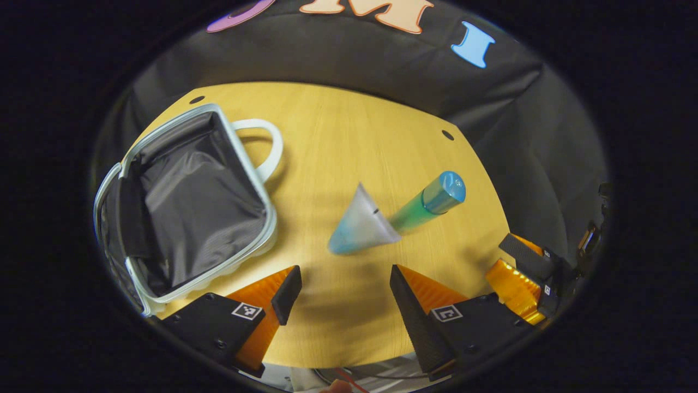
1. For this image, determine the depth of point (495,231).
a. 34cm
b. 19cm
a. 34cm
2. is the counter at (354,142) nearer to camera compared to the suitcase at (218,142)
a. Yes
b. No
b. No
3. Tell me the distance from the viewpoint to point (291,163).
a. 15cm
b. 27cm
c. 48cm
b. 27cm
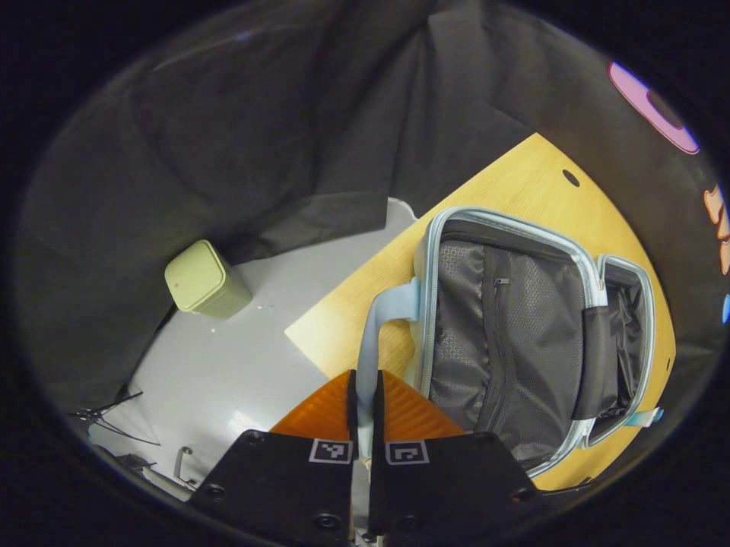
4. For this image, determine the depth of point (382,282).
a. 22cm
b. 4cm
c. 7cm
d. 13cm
a. 22cm
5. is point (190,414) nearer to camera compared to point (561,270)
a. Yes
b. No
b. No
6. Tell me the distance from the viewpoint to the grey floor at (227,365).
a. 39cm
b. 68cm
b. 68cm
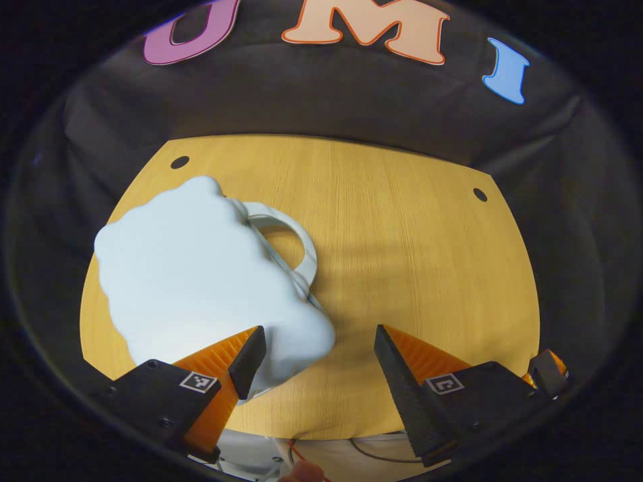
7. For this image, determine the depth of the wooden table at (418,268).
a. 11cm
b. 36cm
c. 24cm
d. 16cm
b. 36cm
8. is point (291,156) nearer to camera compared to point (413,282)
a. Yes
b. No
b. No
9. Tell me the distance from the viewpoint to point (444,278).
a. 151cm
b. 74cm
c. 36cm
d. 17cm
c. 36cm
